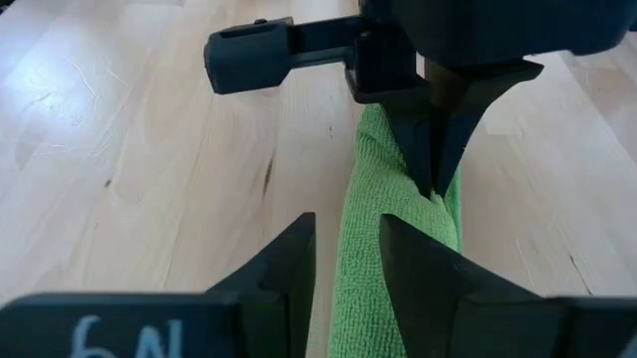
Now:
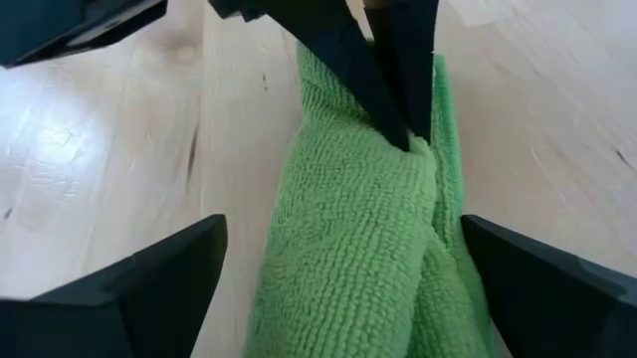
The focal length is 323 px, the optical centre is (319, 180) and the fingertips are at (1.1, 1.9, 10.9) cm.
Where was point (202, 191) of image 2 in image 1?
[274, 207]
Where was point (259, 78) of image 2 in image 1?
[326, 127]
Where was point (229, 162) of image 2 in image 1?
[296, 189]
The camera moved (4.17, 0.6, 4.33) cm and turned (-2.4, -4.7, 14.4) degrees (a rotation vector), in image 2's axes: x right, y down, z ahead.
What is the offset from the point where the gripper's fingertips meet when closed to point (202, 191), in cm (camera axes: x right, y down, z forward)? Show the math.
In image 1: (274, 207)
Lens distortion: small
Corrected for the turn = (274, 207) rotated by (2.4, 4.7, -14.4) degrees = (307, 200)
Shift in x = 307 - 202 = 105 px
Pixels from centre = 307 - 319 = -12 px
Depth = (focal length * move right - pixels from centre * move ahead) / shift = (323 * 4.17 - (-12) * 4.33) / 105 = (1346.91 - (-51.96)) / 105 = 1398.87 / 105 = 13.3 cm
Right of the camera = (x - centre x) * depth / focal length = (202 - 319) * 13.3 / 323 = -4.8 cm
Down from the camera = (y - centre y) * depth / focal length = (191 - 180) * 13.3 / 323 = 0.5 cm
Offset = (right, down, depth) - fingertips = (-4.8, 0.5, 13.3) - (1.1, 1.9, 10.9) = (-5.9, -1.4, 2.4) cm
Is that point where the fingertips would close? no
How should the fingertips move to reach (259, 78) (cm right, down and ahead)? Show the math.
In image 1: (326, 127)
Lens distortion: small
Corrected for the turn = (326, 127) rotated by (2.4, 4.7, -14.4) degrees = (337, 110)
Shift in x = 337 - 259 = 78 px
Pixels from centre = 337 - 319 = 18 px
Depth = (focal length * move right - pixels from centre * move ahead) / shift = (323 * 4.17 - 18 * 4.33) / 78 = (1346.91 - 77.94) / 78 = 1268.97 / 78 = 16.3 cm
Right of the camera = (x - centre x) * depth / focal length = (259 - 319) * 16.3 / 323 = -3.0 cm
Down from the camera = (y - centre y) * depth / focal length = (78 - 180) * 16.3 / 323 = -5.1 cm
Offset = (right, down, depth) - fingertips = (-3.0, -5.1, 16.3) - (1.1, 1.9, 10.9) = (-4.1, -7.0, 5.4) cm
Is that point where the fingertips would close? no
